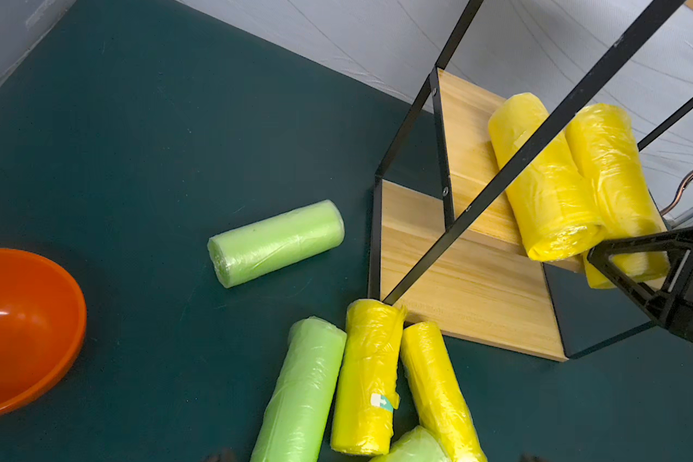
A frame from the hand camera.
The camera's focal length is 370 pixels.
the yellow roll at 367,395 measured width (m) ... 0.053
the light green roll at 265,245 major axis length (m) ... 0.139
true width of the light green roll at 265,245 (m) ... 0.048
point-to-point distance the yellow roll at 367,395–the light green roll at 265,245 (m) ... 0.167
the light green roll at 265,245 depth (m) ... 0.362
